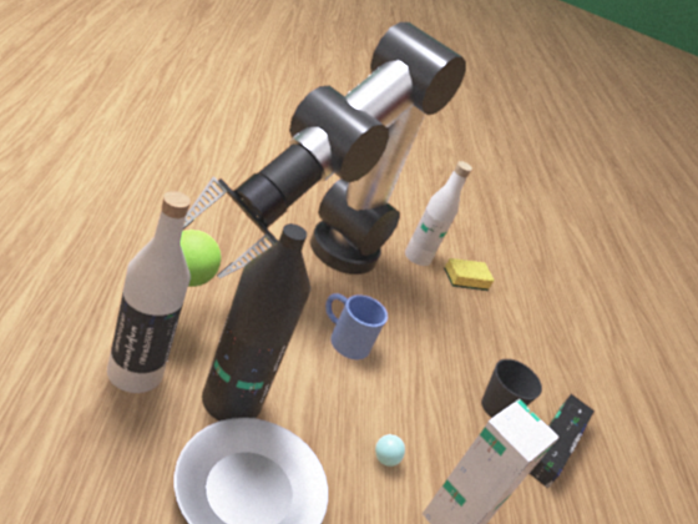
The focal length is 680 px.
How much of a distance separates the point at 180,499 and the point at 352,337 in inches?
15.18

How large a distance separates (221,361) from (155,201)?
1.592 feet

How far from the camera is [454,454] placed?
1.04 metres

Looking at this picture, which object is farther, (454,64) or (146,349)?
(454,64)

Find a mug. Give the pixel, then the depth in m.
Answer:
[350, 329], 1.096 m

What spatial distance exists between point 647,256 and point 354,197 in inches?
38.97

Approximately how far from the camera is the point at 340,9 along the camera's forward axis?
2.54 metres

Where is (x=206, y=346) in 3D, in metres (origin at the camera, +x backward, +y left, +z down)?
(-1.042, 0.216, 0.128)

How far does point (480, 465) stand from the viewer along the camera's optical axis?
84.6 centimetres

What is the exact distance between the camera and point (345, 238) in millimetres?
1282

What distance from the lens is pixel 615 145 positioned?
243.6cm

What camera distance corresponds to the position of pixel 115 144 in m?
1.37

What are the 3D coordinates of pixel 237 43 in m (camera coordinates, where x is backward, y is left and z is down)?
(-1.966, 0.321, -0.630)

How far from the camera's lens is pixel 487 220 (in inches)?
65.47

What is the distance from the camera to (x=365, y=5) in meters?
2.69

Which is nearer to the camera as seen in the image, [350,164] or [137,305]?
[137,305]

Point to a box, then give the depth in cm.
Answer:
(489, 473), 83.9 cm

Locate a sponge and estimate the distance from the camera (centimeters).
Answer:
(469, 275), 138.6 centimeters

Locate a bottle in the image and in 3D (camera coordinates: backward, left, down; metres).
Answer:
(258, 328), at (-0.838, 0.110, 0.081)

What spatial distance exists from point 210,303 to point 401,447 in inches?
15.24

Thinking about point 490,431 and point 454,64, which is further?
point 454,64
